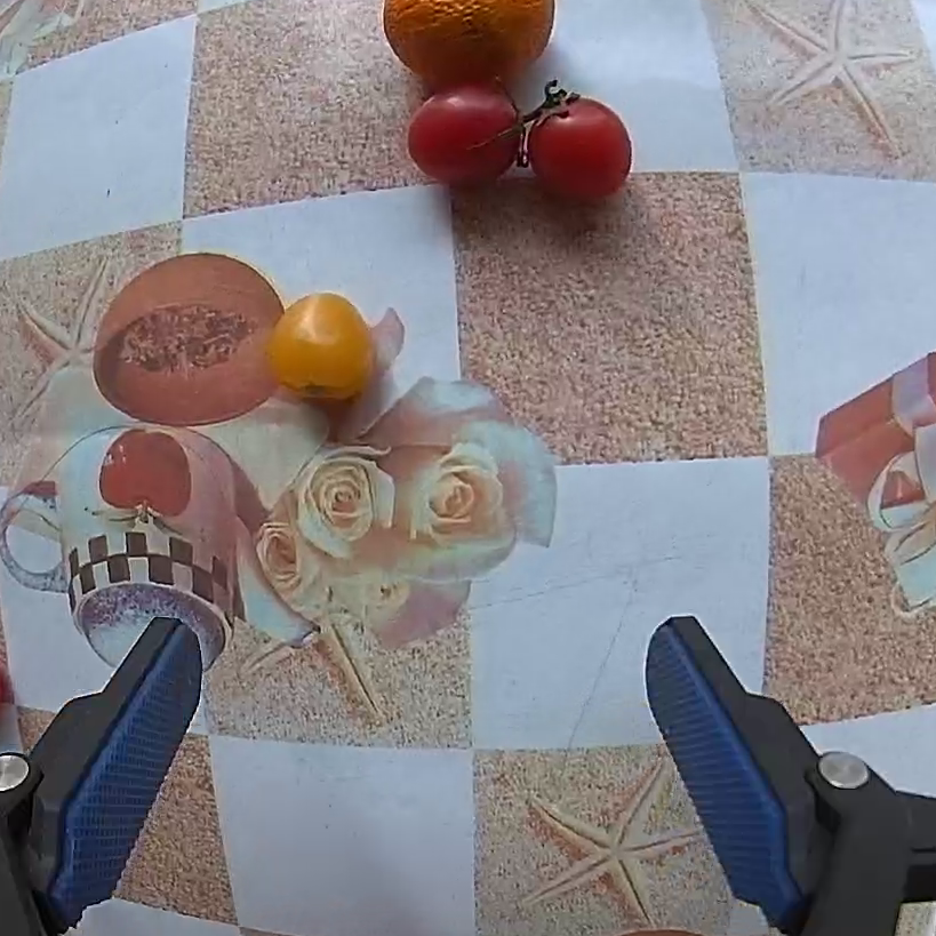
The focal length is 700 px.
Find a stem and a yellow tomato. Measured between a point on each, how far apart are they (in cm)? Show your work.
Stem: pixel (556, 100), depth ≈ 12.6 cm
Yellow tomato: pixel (320, 346), depth ≈ 13.7 cm
Offset in the image plane ≈ 6.8 cm
Depth offset = 13.7 − 12.6 = 1.1 cm
Distance = √(offset in the image plane² + depth offset²) = √(6.8² + 1.1²) = 6.9 cm
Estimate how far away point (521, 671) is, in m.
0.146
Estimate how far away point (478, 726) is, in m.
0.148
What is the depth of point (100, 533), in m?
0.163
